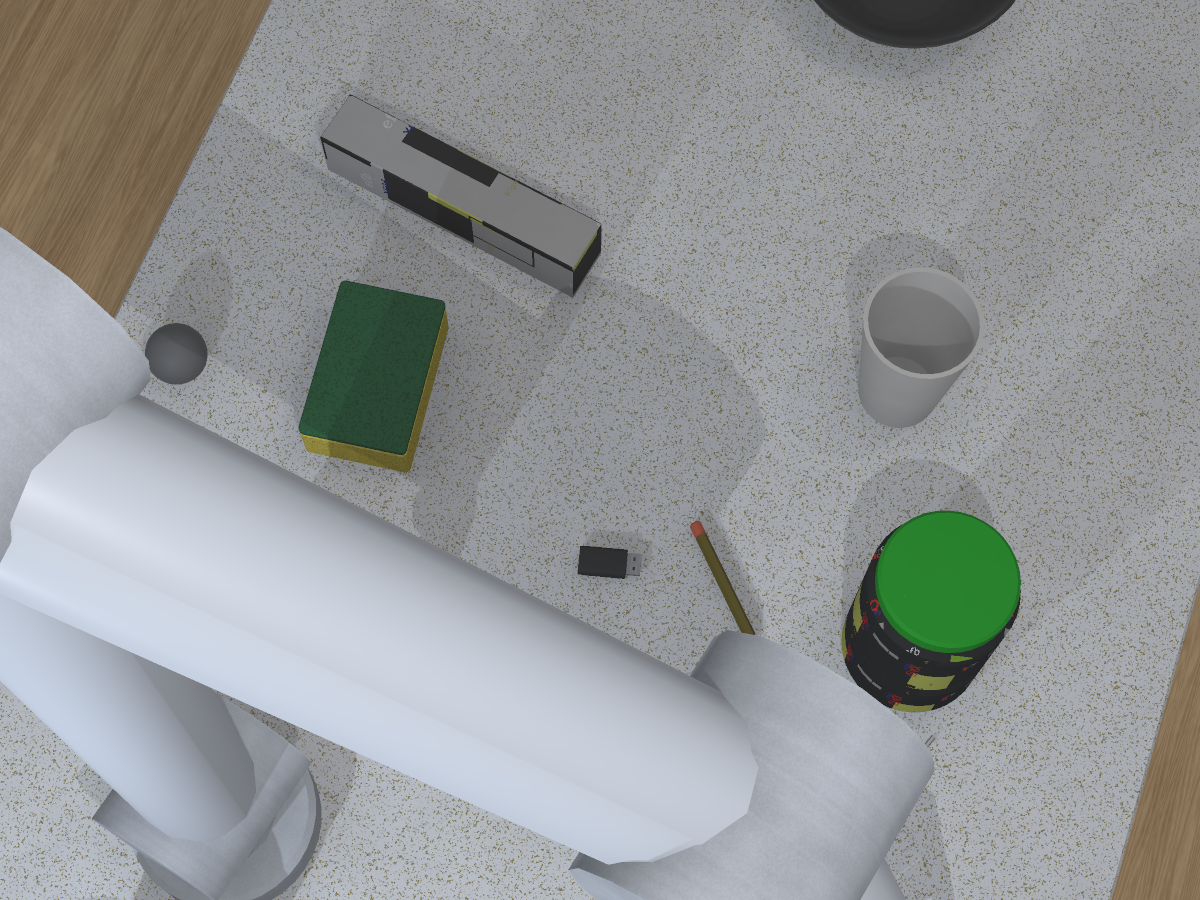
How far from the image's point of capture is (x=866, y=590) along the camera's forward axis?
116.6 cm

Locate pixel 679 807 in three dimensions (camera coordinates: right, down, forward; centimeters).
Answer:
(2.4, 10.8, 62.2)

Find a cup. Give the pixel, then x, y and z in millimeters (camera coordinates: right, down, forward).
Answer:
(916, 340), at (204, -71, 1326)

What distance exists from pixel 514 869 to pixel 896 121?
57.1 cm

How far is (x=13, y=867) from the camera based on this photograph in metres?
1.236

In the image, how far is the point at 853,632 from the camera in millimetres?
1228

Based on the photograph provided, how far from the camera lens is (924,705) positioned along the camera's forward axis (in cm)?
124.8

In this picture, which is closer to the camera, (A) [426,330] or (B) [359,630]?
(B) [359,630]

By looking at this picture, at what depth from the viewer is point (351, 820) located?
124.7cm

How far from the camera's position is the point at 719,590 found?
51.10 inches

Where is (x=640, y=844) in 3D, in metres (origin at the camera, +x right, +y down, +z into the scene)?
(0.012, 0.120, 0.625)

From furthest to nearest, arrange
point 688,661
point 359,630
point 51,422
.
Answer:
point 688,661 > point 359,630 > point 51,422

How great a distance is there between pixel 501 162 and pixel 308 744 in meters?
0.417

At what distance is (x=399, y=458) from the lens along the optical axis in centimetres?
129.8

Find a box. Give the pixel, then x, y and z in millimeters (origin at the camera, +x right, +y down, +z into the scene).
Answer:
(462, 195), at (-90, -166, 1341)

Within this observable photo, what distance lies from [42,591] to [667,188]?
0.905 m

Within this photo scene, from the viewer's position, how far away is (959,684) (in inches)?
47.80

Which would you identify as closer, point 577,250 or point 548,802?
point 548,802

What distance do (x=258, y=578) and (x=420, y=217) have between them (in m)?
0.856
